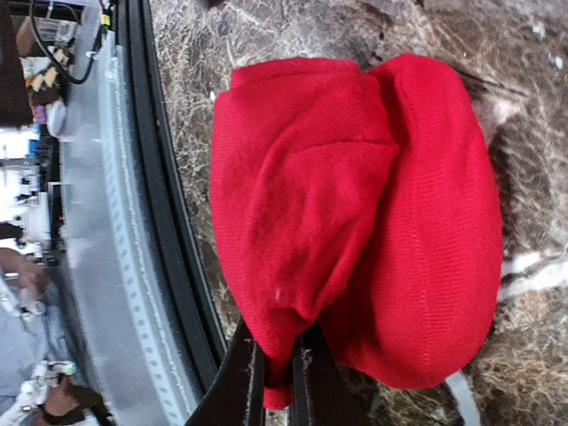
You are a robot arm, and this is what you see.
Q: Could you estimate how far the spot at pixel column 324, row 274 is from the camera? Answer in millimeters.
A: Approximately 65mm
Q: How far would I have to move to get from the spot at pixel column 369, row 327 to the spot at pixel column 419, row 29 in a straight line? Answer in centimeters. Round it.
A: Approximately 8cm
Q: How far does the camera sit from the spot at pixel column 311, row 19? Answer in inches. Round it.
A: Approximately 3in
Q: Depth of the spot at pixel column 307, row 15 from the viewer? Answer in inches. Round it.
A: Approximately 3in
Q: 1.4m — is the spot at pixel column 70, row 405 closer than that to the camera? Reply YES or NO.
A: YES
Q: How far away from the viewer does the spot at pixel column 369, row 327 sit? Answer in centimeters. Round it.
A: Approximately 7cm
